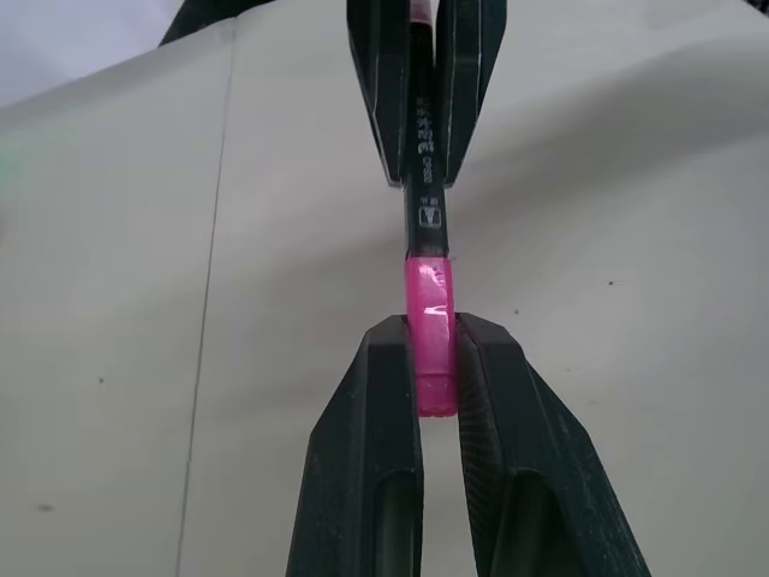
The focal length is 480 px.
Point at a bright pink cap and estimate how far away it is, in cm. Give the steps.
Location: (428, 273)
Edge pixels: (427, 257), (437, 416)
Size in the image = √((437 - 427)² + (416 - 257)²) = 159 px
Physical size ≈ 3.1 cm
Depth = focal length × physical size / size in the image = 480 × 3.1 / 159 = 9.4 cm
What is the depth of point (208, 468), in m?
0.218
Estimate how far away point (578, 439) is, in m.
0.065
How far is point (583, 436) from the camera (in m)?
0.065
